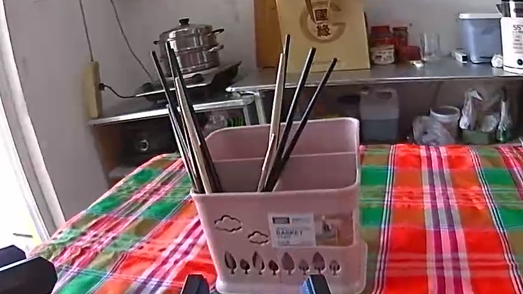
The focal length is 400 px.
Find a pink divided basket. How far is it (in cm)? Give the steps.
Location: (295, 231)
Edge pixels: (200, 217), (359, 206)
Apparent size = √((359 − 200)² + (217 − 206)²) = 159 px
True size ≈ 13.9 cm
Depth = focal length × true size / apparent size = 400 × 13.9 / 159 = 35.0 cm
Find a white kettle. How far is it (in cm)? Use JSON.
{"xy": [519, 25], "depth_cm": 91.7}
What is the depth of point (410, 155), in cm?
59.0
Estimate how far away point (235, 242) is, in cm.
35.4
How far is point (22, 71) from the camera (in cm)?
122.4
